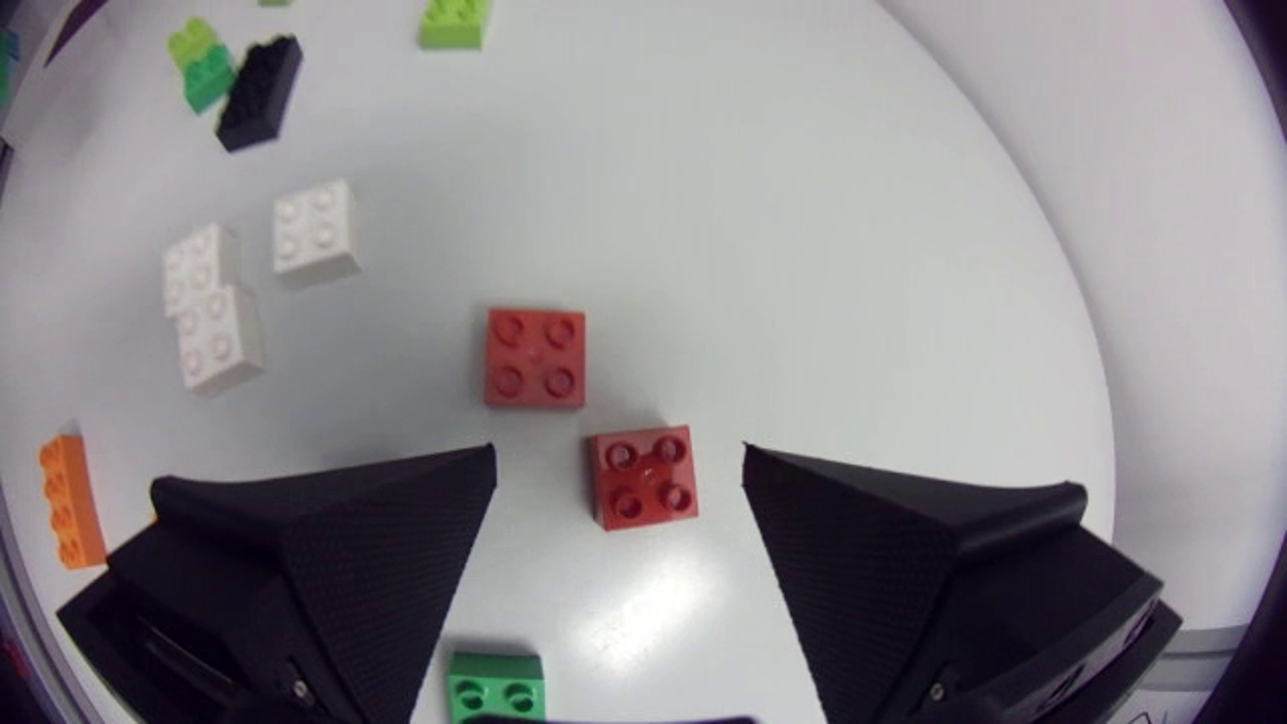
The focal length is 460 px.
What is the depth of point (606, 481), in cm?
13.6
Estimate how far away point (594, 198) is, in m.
0.182
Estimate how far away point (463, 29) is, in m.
0.174
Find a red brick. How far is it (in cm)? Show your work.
Location: (644, 477)
Edge pixels: (637, 431), (647, 523)
Apparent span = √((647 − 637)² + (523 − 431)²) = 93 px
Actual span ≈ 3.0 cm
Depth = focal length × actual span ÷ apparent span = 460 × 3.0 ÷ 93 = 14.8 cm
